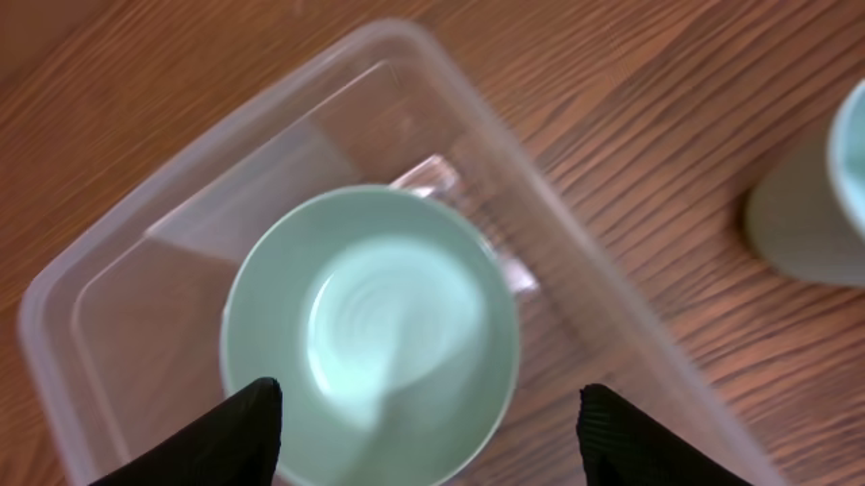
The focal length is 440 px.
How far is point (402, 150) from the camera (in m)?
0.25
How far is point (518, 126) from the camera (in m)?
0.24
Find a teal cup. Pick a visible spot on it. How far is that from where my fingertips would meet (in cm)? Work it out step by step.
Where the fingertips would meet: at (429, 399), depth ≈ 9.5 cm
Teal cup: at (371, 316), depth ≈ 21.7 cm
Forward = object depth − fingertip depth = 21.7 − 9.5 = 12.2 cm
Right of the fingertips ≈ -3.0 cm
Down from the fingertips ≈ 0.2 cm
Distance = √(forward² + right² + down²) = √(12.2² + (-3.0)² + 0.2²) = 12.6 cm
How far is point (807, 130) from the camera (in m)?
0.21
